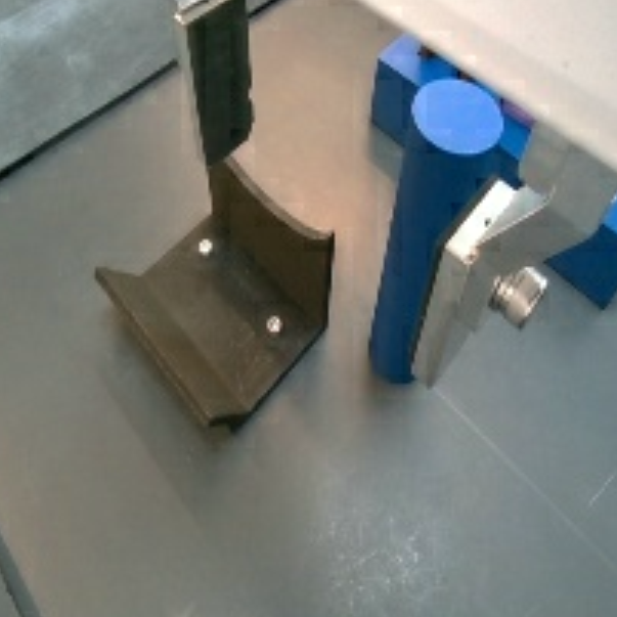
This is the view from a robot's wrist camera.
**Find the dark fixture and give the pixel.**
(219, 317)

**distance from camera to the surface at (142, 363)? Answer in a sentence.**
The distance from the camera to the surface at (142, 363) is 0.325 m.

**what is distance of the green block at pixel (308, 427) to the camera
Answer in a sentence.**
I can't tell, because I don't see any green block.

